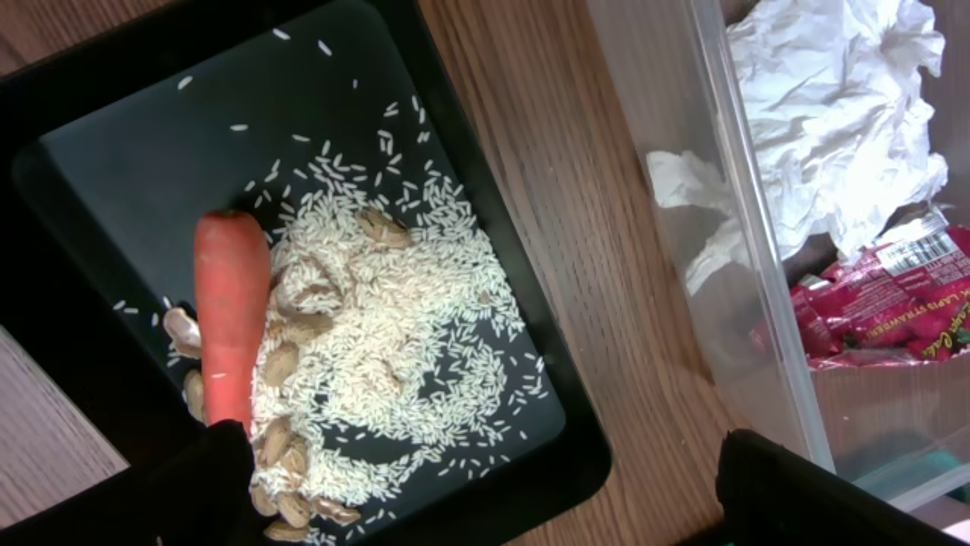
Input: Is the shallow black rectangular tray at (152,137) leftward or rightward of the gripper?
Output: left
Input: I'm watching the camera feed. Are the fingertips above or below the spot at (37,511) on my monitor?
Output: above
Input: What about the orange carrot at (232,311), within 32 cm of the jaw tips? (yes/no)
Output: yes
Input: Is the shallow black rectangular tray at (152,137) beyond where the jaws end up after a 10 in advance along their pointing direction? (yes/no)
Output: no
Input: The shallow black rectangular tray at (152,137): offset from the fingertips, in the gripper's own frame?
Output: left 14.0 cm, up 3.4 cm and forward 13.8 cm
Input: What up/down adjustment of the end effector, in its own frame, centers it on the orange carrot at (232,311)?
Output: down 3.2 cm
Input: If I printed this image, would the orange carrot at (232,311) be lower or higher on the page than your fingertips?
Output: higher
